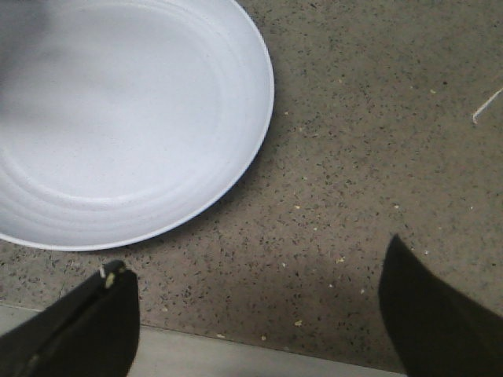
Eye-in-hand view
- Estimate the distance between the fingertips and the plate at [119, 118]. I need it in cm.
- The fingertips are 19.6 cm from the plate at [119, 118].
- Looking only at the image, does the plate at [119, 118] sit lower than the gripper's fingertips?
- No.
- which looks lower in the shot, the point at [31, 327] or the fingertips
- In the shot, the point at [31, 327] appears lower than the fingertips.
